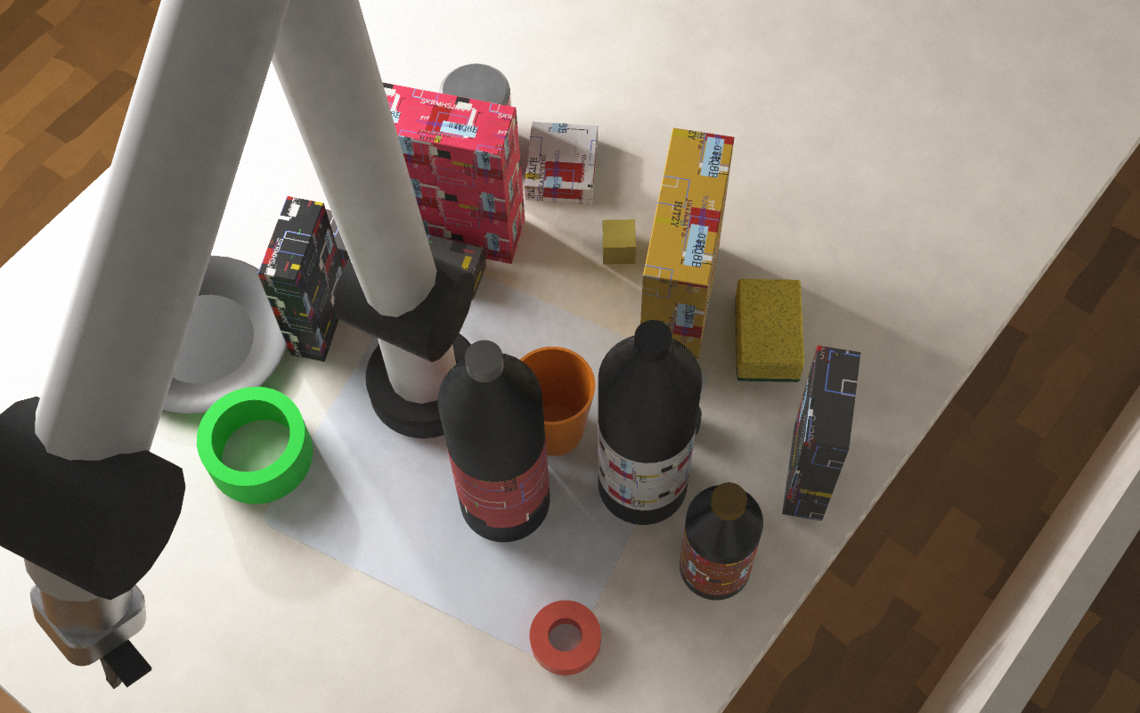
(1) For this image, determine the depth of the bottle at x=720, y=541. [m]
Solution: 1.31 m
(2) Work out which of the spot at pixel x=334, y=346 and the spot at pixel x=131, y=418 is closer to the camera.
Solution: The spot at pixel x=131, y=418
(3) Checking: how far is the spot at pixel x=798, y=446 from my camera right now in m?
Solution: 1.38 m
